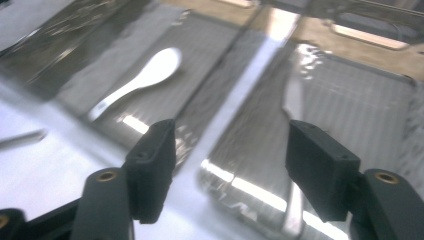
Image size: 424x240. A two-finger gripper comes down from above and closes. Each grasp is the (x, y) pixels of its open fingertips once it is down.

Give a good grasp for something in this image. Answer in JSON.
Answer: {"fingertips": [[127, 74], [151, 106]]}

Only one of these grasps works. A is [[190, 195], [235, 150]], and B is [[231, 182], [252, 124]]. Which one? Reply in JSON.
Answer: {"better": "A", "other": "finger_hits_object"}

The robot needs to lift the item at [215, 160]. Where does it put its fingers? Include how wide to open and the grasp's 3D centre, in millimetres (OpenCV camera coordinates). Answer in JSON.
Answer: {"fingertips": [[190, 184], [236, 175]], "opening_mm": 39, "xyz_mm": [2, 50, 180]}

